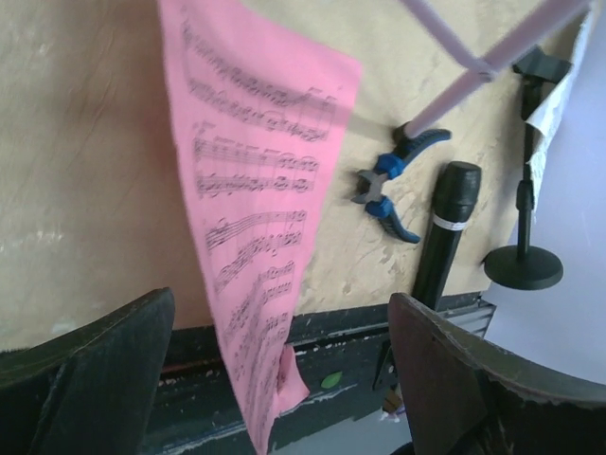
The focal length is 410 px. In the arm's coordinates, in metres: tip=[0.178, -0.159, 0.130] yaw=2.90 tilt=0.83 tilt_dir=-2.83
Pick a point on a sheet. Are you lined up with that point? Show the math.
Sheet: at (263, 85)
Going straight down, the gripper lands at: (136, 203)
Error right in the image ≈ 0.090 m
Error up in the image ≈ 0.058 m
Image right, in the arm's axes = (cos(yaw), sin(yaw)) = (cos(2.90), sin(2.90)) = (-0.971, 0.239)
Image up, in the arm's axes = (-sin(yaw), cos(yaw)) = (-0.239, -0.971)
Move = error right × image right + error up × image up = 0.090 × (-0.971, 0.239) + 0.058 × (-0.239, -0.971) = (-0.101, -0.035) m
Goal = tip + move = (0.178, -0.159) + (-0.101, -0.035) = (0.077, -0.194) m
Length of the move = √((-0.101)² + (-0.035)²) = 0.107 m
Lined up (within 0.02 m)? 0.107 ≥ 0.02, so no
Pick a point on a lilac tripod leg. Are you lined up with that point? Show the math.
Lilac tripod leg: at (522, 37)
Going straight down, the gripper lands at: (136, 203)
Error right in the image ≈ 0.142 m
Error up in the image ≈ 0.088 m
Image right, in the arm's axes = (cos(yaw), sin(yaw)) = (cos(2.90), sin(2.90)) = (-0.971, 0.239)
Image up, in the arm's axes = (-sin(yaw), cos(yaw)) = (-0.239, -0.971)
Move = error right × image right + error up × image up = 0.142 × (-0.971, 0.239) + 0.088 × (-0.239, -0.971) = (-0.159, -0.052) m
Goal = tip + move = (0.178, -0.159) + (-0.159, -0.052) = (0.019, -0.211) m
Length of the move = √((-0.159)² + (-0.052)²) = 0.167 m
Lined up (within 0.02 m)? 0.167 ≥ 0.02, so no
